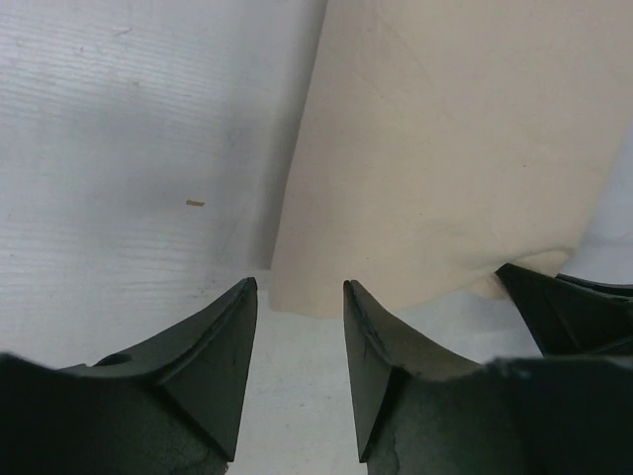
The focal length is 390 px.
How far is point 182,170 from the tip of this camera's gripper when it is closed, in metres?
0.109

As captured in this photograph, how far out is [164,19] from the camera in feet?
0.620

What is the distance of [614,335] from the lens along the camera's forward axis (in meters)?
0.263

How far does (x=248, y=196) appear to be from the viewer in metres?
0.234

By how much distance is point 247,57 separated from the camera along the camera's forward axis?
0.210 m

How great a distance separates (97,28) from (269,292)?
17.2 cm

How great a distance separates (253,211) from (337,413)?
7.60 inches

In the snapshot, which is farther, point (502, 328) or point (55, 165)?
point (502, 328)

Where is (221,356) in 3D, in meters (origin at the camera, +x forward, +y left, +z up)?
(0.091, 0.022, -0.027)

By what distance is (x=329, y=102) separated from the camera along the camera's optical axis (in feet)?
0.762

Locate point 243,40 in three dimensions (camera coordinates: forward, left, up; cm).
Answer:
(20.7, 3.8, 10.9)

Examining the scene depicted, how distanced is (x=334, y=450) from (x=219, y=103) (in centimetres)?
29.6

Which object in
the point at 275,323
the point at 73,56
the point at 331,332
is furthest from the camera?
the point at 331,332

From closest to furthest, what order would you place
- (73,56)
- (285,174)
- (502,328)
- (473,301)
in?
(73,56) < (285,174) < (473,301) < (502,328)

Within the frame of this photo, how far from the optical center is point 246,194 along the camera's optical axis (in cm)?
23.3

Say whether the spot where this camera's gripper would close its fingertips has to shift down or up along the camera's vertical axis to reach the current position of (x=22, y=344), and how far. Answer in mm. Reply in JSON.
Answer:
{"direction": "down", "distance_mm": 39}

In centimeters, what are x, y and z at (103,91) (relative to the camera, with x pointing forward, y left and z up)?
(18.7, 10.3, 7.3)

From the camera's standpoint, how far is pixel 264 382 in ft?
0.928

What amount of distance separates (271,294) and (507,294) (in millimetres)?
199

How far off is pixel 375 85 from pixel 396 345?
194 mm

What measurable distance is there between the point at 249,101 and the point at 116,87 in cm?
6.8

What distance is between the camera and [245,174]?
9.02 inches

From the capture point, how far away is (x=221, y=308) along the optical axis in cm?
10.8

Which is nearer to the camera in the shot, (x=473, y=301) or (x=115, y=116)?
(x=115, y=116)

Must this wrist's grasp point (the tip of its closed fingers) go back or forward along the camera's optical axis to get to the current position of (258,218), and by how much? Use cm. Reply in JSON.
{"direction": "forward", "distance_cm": 9.1}

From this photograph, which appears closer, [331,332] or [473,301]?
[331,332]

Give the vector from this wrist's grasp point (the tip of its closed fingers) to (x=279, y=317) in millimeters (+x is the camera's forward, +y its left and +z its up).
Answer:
(123, 19, -36)
